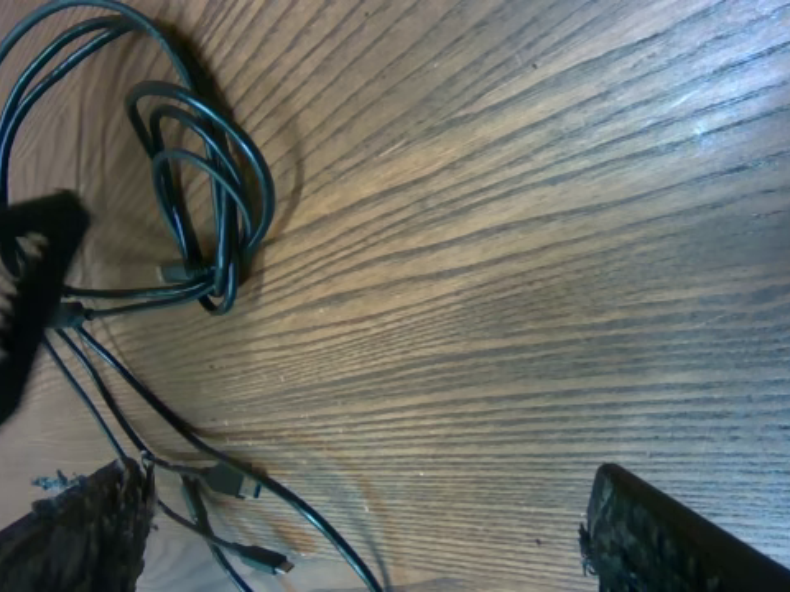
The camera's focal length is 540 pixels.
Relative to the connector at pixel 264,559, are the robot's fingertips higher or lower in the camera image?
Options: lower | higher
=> higher
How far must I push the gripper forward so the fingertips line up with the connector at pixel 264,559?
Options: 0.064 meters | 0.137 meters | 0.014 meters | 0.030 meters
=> 0.137 meters
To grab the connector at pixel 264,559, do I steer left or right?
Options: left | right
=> left
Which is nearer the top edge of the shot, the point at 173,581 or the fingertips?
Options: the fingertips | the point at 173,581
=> the fingertips
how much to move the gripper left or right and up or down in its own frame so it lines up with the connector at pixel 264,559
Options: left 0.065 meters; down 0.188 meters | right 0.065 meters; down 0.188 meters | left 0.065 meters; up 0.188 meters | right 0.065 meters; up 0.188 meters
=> left 0.065 meters; down 0.188 meters
